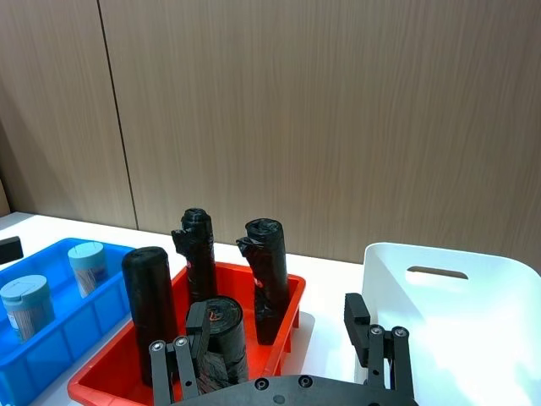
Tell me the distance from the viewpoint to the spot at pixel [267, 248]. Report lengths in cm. 38.4 cm
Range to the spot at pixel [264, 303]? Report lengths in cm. 41.7 cm
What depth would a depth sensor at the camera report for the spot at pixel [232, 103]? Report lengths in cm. 58.7 cm
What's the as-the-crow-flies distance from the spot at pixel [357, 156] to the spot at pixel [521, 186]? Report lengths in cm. 24.6 cm
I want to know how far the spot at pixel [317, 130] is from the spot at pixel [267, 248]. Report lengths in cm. 26.1 cm
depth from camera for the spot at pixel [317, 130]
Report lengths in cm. 56.0 cm
